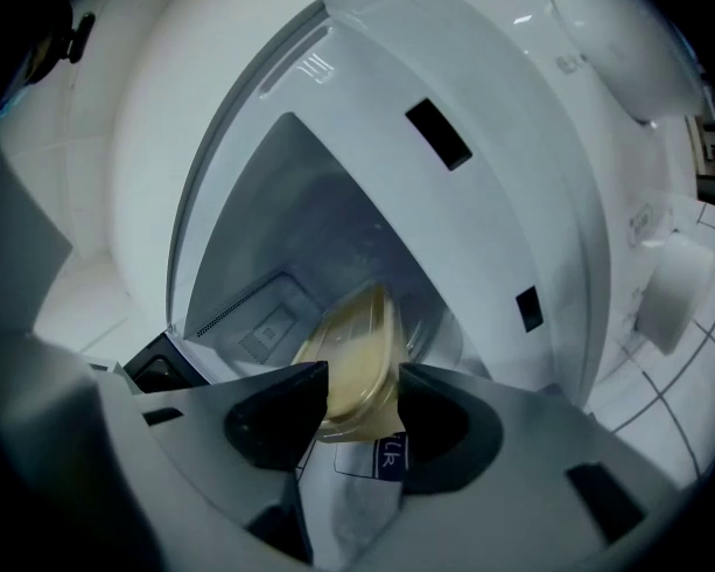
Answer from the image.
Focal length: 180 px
> So how far away from us is the spot at pixel (x=233, y=227) in this picture? No need to be exact. Spell it out.
Nine centimetres
> Say which is more distant from the camera: the spot at pixel (x=331, y=277) or the spot at pixel (x=281, y=143).
The spot at pixel (x=331, y=277)
> i need the depth for the spot at pixel (x=392, y=237)
No need to be exact. Spell it out.
Thirty-one centimetres
